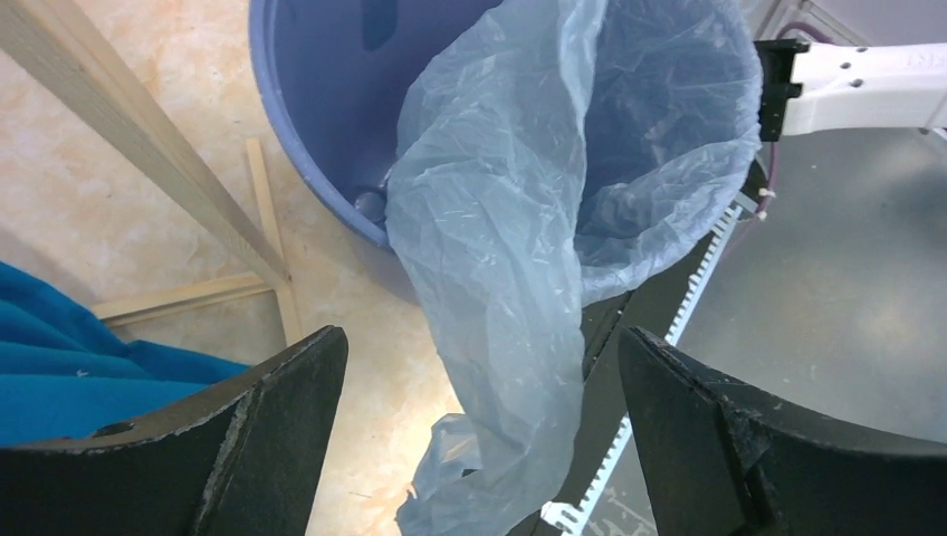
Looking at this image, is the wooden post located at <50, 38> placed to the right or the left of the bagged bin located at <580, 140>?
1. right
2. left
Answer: 2
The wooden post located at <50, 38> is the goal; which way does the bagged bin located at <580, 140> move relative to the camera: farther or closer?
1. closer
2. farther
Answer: 1
